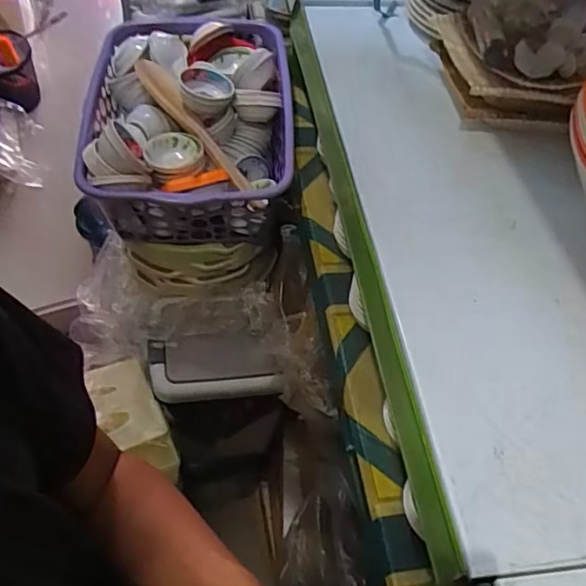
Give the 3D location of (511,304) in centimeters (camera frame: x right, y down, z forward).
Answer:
(22.4, 1.2, 58.6)

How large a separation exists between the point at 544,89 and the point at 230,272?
1.771 ft

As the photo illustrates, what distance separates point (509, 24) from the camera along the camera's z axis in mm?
669

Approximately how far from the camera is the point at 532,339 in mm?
562

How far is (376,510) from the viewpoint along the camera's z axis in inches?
22.87

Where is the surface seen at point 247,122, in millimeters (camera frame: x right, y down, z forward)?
(-76, -285, 956)

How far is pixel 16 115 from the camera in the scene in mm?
1993

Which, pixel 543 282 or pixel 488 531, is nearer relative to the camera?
pixel 488 531

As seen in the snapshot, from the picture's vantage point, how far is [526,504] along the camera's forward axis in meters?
0.456

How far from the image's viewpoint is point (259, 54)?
99.1 cm

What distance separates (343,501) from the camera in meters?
0.824

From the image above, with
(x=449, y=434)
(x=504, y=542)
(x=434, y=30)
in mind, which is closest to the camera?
(x=504, y=542)

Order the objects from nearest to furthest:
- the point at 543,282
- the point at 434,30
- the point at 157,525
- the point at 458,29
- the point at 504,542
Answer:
1. the point at 157,525
2. the point at 504,542
3. the point at 543,282
4. the point at 458,29
5. the point at 434,30

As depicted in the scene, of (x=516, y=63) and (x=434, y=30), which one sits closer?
(x=516, y=63)

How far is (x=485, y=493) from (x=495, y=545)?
39 millimetres

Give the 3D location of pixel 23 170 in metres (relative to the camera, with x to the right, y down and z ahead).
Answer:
(-0.917, -0.415, 1.946)

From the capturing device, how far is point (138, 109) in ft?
2.944

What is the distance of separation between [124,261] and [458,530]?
2.661ft

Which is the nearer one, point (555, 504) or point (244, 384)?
point (555, 504)

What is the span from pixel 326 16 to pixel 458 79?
15.00 inches

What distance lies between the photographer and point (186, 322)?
95.0 centimetres

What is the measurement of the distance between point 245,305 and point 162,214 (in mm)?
212

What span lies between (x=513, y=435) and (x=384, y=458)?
15.6 cm
